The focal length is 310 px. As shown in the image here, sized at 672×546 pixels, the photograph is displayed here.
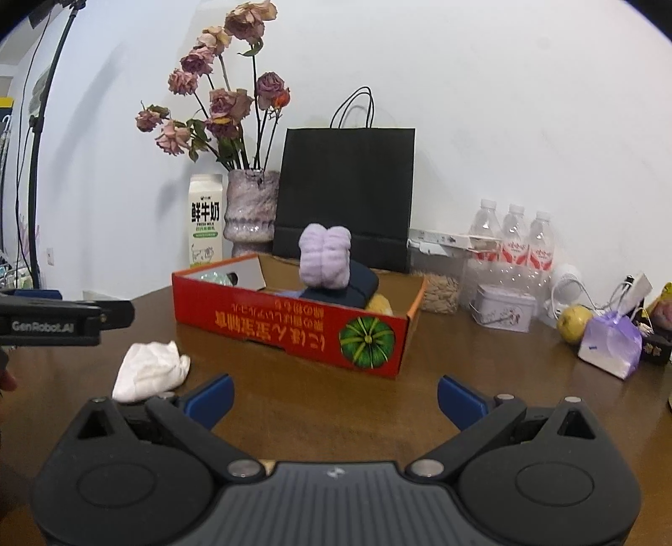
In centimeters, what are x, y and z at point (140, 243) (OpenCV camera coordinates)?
(-62.4, -18.9, 84.0)

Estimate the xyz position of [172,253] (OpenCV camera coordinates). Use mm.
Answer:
(-479, -143, 812)

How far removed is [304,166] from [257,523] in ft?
1.922

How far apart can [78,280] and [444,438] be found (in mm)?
1423

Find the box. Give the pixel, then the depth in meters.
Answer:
(290, 327), 0.346 meters

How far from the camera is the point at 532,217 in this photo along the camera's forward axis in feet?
1.795

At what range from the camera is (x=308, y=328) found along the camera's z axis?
0.338 meters

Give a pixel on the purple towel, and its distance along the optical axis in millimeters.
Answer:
(325,256), 333 millimeters

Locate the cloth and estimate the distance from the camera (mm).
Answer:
(151, 369), 259 mm

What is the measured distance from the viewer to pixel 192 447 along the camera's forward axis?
0.197ft

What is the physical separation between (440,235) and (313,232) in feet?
0.833

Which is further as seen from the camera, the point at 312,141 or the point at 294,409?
the point at 312,141

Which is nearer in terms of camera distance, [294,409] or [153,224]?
[294,409]

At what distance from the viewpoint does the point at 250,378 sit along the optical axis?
301mm

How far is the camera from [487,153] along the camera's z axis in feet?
1.773

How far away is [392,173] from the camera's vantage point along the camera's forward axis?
1.624 feet

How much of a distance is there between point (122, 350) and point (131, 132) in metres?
0.865

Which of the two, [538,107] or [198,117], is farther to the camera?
[198,117]

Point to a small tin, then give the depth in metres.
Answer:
[504, 306], 0.485 metres

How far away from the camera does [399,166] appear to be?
0.487m

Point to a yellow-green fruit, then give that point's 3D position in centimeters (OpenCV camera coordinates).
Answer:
(575,323), at (40.0, 3.4, 41.3)

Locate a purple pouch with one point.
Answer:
(611, 346)

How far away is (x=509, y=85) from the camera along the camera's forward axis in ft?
1.566
